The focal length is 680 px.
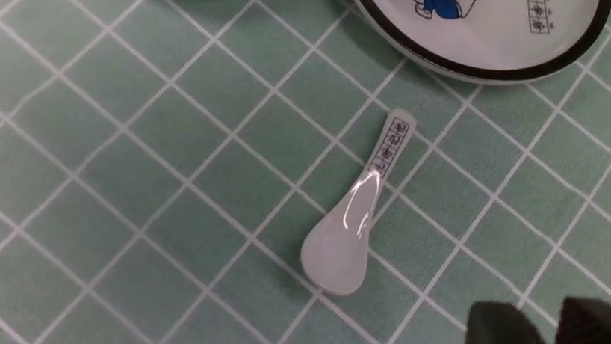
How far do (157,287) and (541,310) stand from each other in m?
0.22

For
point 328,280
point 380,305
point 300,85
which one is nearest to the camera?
point 328,280

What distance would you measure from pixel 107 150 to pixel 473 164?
220mm

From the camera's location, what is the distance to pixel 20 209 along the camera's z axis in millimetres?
357

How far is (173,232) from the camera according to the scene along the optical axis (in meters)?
0.37

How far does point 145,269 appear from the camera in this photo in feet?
1.19

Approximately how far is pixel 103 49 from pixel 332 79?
137 millimetres

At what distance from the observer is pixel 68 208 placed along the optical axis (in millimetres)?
362

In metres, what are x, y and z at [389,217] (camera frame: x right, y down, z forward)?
(0.050, 0.027, 0.400)

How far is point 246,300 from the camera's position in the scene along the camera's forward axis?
367mm

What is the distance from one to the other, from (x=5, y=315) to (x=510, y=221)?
29.0 cm

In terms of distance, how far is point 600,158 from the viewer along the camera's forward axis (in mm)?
444

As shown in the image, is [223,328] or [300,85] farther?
[300,85]

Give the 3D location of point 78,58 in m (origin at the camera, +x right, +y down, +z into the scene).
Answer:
(-0.131, -0.065, 0.389)

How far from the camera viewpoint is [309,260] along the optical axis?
1.176 feet

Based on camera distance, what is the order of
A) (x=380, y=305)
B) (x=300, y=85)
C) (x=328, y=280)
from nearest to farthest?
(x=328, y=280), (x=380, y=305), (x=300, y=85)

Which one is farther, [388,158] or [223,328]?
[388,158]

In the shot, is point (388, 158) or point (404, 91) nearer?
point (388, 158)

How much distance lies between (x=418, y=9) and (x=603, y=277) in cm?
20.3

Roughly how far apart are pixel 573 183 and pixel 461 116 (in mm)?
82

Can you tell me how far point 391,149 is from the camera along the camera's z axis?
403 millimetres

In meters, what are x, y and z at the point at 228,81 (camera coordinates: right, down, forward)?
(-0.046, -0.054, 0.404)

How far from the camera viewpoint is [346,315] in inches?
14.83
